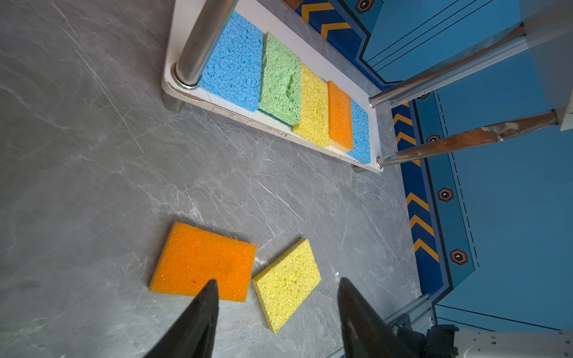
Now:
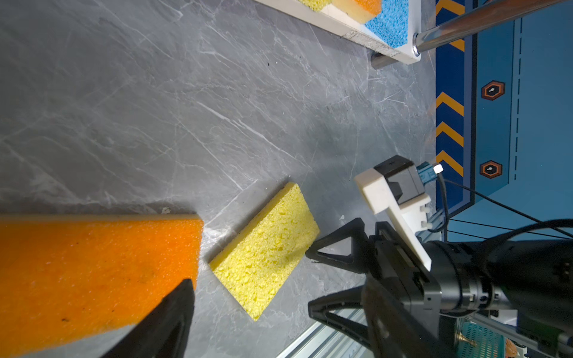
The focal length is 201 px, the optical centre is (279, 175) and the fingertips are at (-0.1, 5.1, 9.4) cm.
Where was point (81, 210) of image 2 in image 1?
[204, 228]
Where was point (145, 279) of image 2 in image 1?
[227, 272]
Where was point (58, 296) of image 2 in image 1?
[194, 267]
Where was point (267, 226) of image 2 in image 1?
[288, 262]
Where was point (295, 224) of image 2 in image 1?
[305, 267]
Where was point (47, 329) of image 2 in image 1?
[187, 283]
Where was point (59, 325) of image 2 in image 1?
[191, 283]
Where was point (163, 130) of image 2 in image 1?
[242, 195]
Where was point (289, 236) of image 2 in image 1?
[301, 274]
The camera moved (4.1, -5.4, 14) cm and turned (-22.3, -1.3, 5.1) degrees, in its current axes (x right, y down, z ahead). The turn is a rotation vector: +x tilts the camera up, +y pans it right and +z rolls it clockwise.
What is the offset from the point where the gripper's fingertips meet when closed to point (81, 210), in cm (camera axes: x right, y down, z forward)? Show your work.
In image 1: (204, 228)
Lens distortion: small
Corrected for the turn = (204, 228) rotated by (22.3, 1.3, -5.1) degrees = (213, 154)
Disparity in x = 213 - 81 = 132 px
Pixels from centre = 213 - 279 = -66 px
Depth = (focal length * move right - pixels from centre * move ahead) / disparity = (201 * 4.1 - (-66) * 14) / 132 = (824.1 - (-924)) / 132 = 1748.1 / 132 = 13.2 cm
Right of the camera: about -13.0 cm
Down from the camera: about 2.1 cm
Offset = (right, down, depth) - fingertips = (-13.0, 2.1, 13.2) - (-0.1, 5.1, 9.4) = (-12.9, -3.0, 3.8) cm
Between the fingers? no
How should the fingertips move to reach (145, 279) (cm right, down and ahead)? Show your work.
In image 1: (227, 272)
Lens distortion: small
Corrected for the turn = (227, 272) rotated by (22.3, 1.3, -5.1) degrees = (241, 190)
Disparity in x = 241 - 145 = 96 px
Pixels from centre = 241 - 279 = -38 px
Depth = (focal length * move right - pixels from centre * move ahead) / disparity = (201 * 4.1 - (-38) * 14) / 96 = (824.1 - (-532)) / 96 = 1356.1 / 96 = 14.1 cm
Right of the camera: about -9.4 cm
Down from the camera: about 6.9 cm
Offset = (right, down, depth) - fingertips = (-9.4, 6.9, 14.1) - (-0.1, 5.1, 9.4) = (-9.3, 1.8, 4.7) cm
Between the fingers? no
